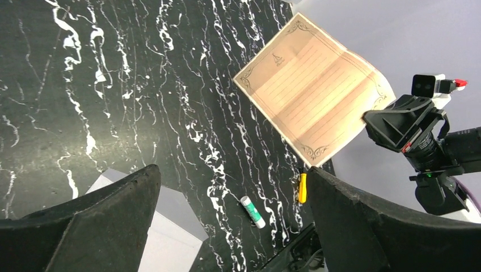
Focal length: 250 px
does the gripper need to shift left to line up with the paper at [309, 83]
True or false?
False
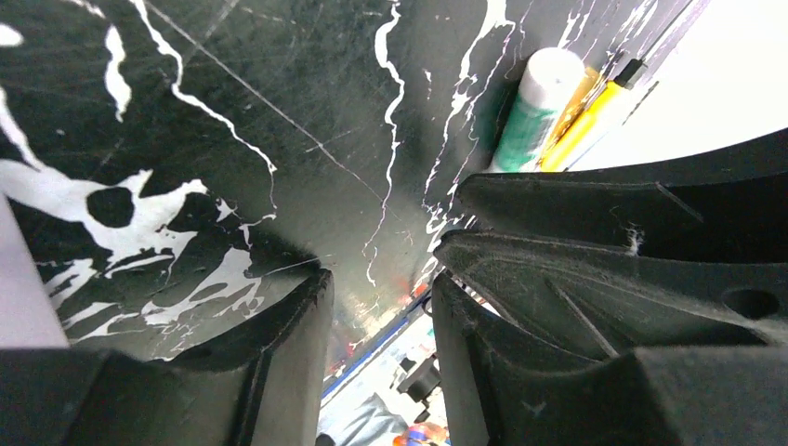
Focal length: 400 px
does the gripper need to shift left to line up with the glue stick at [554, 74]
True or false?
False
